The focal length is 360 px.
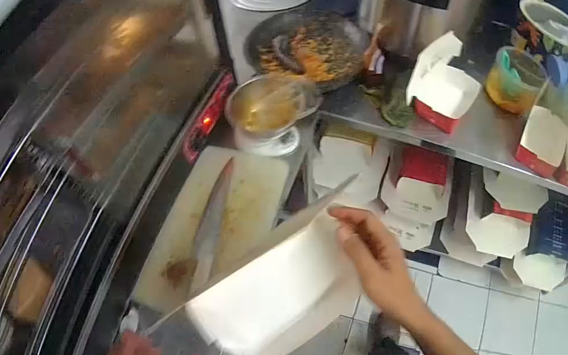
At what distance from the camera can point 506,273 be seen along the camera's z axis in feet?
4.31

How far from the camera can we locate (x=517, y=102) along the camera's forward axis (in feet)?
2.87

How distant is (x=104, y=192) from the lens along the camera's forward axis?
0.60 m

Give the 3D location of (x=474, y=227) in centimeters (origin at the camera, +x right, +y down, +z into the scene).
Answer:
(69.5, 17.8, 117.0)

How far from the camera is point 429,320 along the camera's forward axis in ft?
1.11

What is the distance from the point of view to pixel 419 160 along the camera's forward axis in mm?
1364

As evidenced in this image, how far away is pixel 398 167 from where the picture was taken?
4.674ft

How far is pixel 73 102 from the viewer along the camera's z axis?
0.54m

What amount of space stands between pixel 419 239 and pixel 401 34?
0.87m

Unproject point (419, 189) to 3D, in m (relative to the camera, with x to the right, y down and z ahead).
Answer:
(0.558, 0.046, 1.407)

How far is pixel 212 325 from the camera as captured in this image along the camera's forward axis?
1.243 feet

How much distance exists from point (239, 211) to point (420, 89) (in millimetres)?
509

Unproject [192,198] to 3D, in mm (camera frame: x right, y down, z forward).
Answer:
(-199, 44, 763)

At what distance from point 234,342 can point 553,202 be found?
1405 mm

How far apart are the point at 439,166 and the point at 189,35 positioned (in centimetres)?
105.2

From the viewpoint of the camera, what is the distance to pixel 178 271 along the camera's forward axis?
0.69m

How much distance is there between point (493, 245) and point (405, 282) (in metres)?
1.08
